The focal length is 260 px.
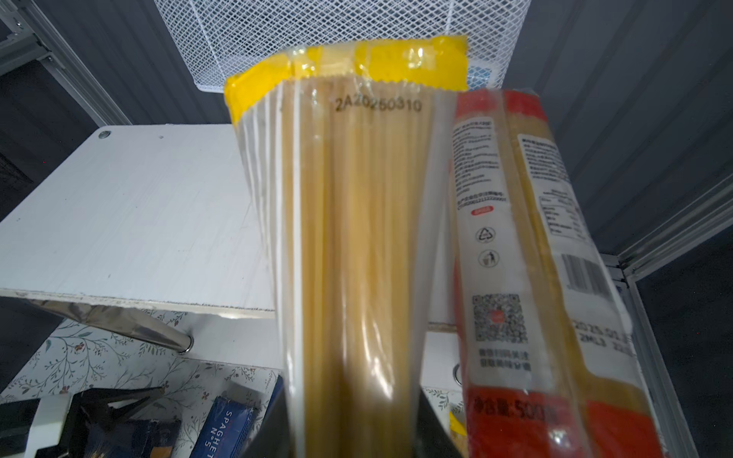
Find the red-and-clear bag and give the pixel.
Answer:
(508, 278)

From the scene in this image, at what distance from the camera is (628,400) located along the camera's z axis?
104 mm

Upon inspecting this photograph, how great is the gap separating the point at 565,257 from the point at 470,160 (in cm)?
8.8

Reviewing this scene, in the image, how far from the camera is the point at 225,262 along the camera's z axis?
0.20 meters

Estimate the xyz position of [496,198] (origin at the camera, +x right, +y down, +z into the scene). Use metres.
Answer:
(0.094, -0.015, 0.168)

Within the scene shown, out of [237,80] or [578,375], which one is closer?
[237,80]

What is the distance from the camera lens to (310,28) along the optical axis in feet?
0.85

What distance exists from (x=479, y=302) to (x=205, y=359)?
1.503 feet

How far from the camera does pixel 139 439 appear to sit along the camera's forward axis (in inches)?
14.32

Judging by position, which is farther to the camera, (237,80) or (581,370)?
(581,370)

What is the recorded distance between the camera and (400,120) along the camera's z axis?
6.9cm

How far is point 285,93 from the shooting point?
0.07 m

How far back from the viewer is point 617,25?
289mm

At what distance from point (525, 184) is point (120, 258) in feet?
1.01

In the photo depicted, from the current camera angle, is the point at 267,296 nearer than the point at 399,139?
No

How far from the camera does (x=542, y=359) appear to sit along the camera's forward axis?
11.4 cm

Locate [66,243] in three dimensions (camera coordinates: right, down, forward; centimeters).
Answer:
(-24.4, 1.6, 21.8)

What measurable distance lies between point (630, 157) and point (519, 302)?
454 mm
